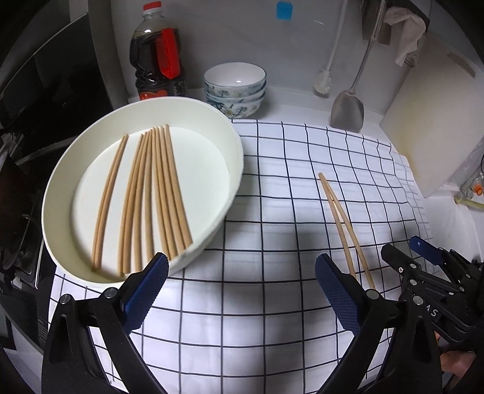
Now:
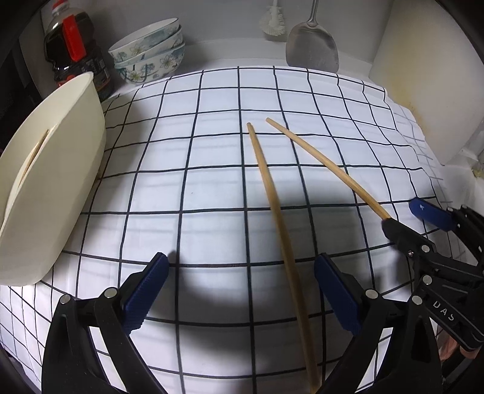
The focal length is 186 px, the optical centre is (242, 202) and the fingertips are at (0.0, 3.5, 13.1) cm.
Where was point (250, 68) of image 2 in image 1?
[312, 127]
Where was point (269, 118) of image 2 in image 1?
[326, 169]
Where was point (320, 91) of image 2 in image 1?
[352, 149]
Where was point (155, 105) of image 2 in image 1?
[253, 144]
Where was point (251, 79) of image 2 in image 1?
[314, 137]
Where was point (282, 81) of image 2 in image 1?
[331, 140]
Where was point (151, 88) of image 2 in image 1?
[243, 126]
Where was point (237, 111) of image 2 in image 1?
[309, 162]
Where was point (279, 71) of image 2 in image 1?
[329, 132]
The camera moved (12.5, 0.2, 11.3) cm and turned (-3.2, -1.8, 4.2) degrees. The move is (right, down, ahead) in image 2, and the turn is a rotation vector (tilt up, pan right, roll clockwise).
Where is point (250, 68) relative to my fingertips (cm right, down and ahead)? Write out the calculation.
Match in image 1: (312, 127)
Lens distortion: too large to triangulate
Depth ≈ 19.6 cm
Right of the camera ≈ 1.0 cm
Down from the camera ≈ -17.5 cm
From the fingertips = (right, down, depth) - fingertips = (1.0, -17.5, 19.6) - (0.0, 3.5, 13.1) = (1.0, -21.0, 6.5) cm
Between the fingers? no
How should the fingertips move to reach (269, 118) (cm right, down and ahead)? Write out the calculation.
Match in image 1: (326, 169)
Lens distortion: too large to triangulate
Depth ≈ 17.9 cm
Right of the camera ≈ 2.9 cm
Down from the camera ≈ -8.8 cm
From the fingertips = (right, down, depth) - fingertips = (2.9, -8.8, 17.9) - (0.0, 3.5, 13.1) = (2.9, -12.3, 4.8) cm
Between the fingers? no
